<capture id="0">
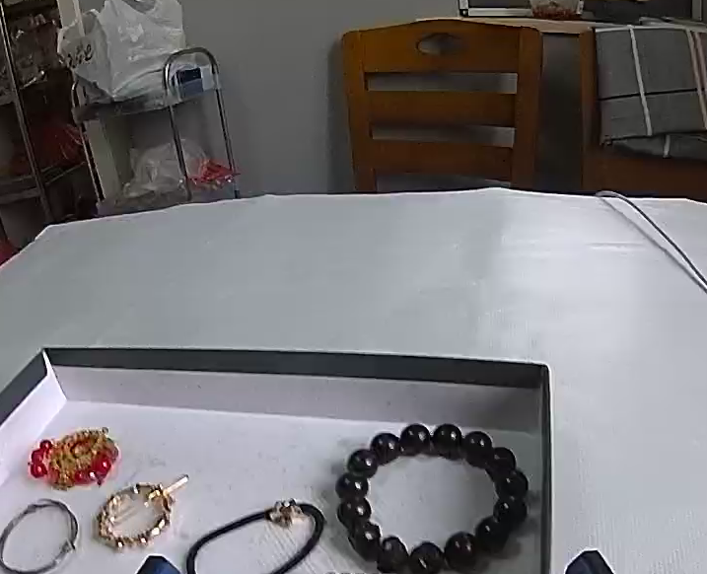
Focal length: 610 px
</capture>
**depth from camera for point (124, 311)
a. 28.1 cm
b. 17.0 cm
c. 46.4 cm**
c

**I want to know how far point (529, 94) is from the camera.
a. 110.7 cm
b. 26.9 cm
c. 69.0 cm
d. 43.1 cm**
a

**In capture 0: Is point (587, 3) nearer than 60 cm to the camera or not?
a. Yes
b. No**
b

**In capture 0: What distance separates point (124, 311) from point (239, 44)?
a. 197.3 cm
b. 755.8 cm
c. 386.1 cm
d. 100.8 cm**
d

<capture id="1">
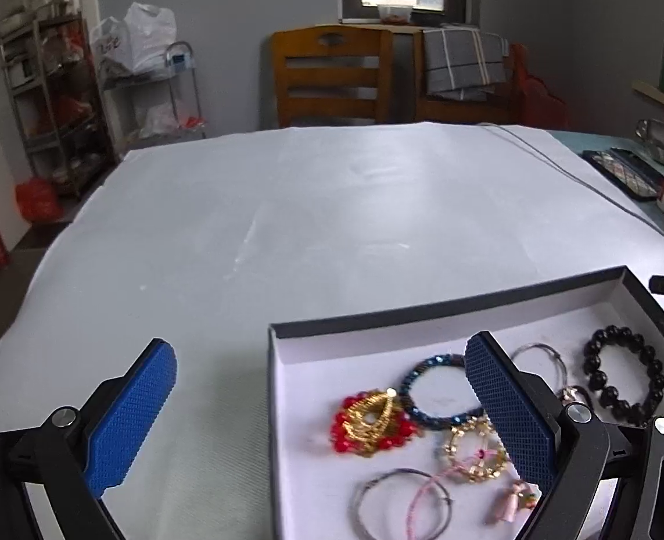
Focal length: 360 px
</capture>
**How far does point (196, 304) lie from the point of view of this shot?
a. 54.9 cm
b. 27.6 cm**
b

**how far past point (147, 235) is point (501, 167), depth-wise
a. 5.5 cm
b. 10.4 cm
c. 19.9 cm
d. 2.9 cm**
b

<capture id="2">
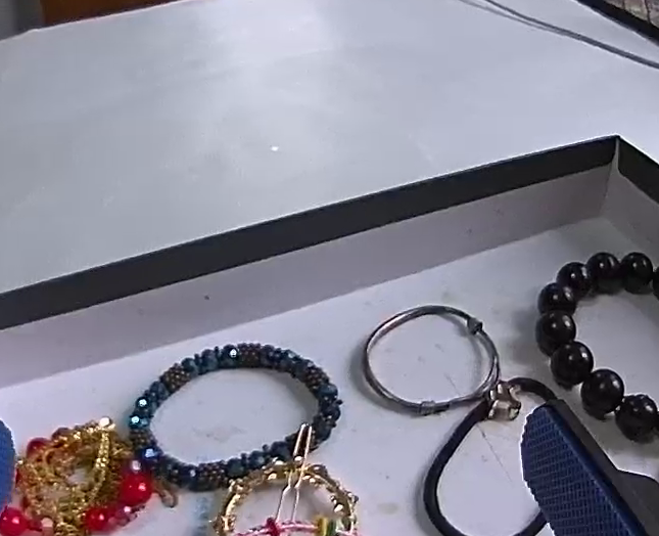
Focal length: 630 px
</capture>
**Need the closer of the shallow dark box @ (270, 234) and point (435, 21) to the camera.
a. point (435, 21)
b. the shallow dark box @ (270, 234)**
b

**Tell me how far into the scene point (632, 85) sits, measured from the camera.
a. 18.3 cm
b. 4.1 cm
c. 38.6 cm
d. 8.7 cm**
c

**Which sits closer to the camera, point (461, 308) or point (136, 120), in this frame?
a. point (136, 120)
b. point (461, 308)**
b

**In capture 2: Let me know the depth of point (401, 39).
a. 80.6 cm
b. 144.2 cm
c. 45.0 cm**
c

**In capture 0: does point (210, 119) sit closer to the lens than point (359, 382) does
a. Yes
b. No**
b

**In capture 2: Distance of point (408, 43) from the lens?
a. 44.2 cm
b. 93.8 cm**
a

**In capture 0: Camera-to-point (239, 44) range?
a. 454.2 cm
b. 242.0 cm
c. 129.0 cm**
c

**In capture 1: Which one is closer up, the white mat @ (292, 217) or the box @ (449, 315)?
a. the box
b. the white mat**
a

